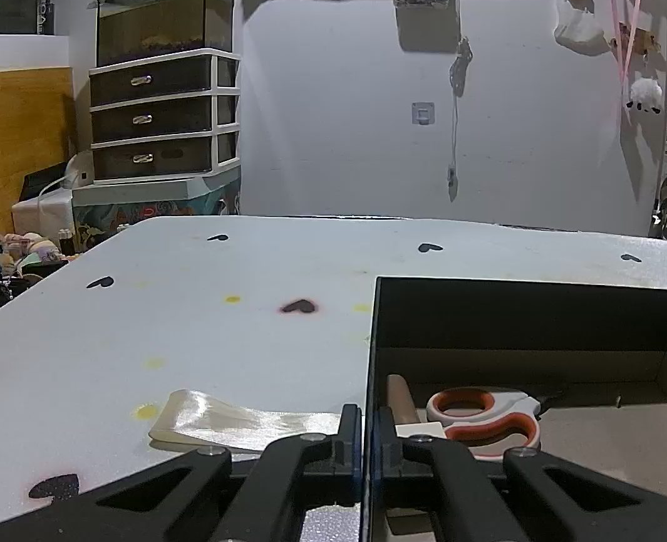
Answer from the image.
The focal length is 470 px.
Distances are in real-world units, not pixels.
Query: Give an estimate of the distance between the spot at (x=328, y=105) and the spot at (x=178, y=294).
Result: approx. 858 mm
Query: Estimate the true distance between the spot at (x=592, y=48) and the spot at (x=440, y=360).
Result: approx. 1094 mm
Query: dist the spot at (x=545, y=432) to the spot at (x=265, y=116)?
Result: approx. 1103 mm
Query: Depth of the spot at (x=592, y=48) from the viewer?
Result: approx. 949 mm
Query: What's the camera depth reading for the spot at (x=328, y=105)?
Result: approx. 1132 mm
